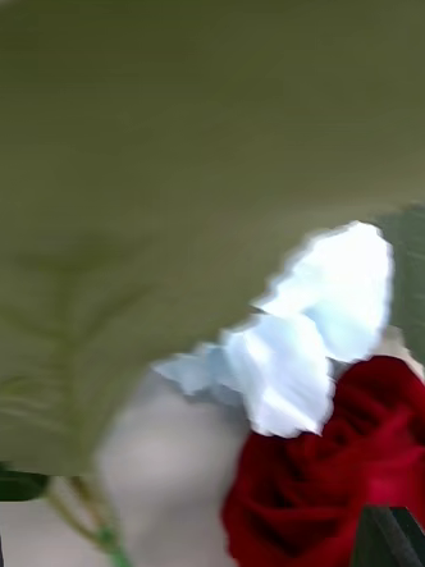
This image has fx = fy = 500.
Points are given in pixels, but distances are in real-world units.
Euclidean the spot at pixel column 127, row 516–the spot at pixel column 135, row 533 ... 6mm.
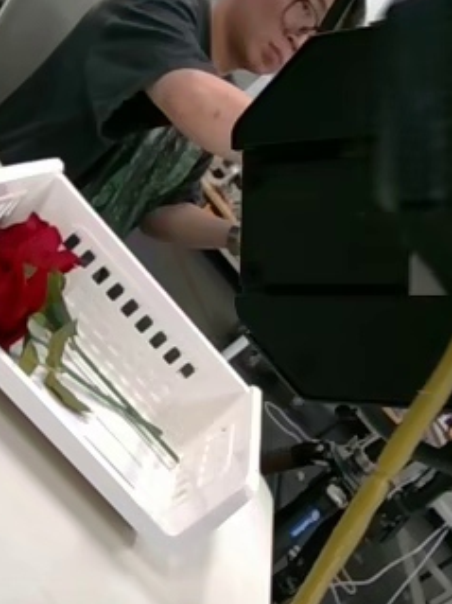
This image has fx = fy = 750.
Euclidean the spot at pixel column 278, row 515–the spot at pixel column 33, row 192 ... 736mm.
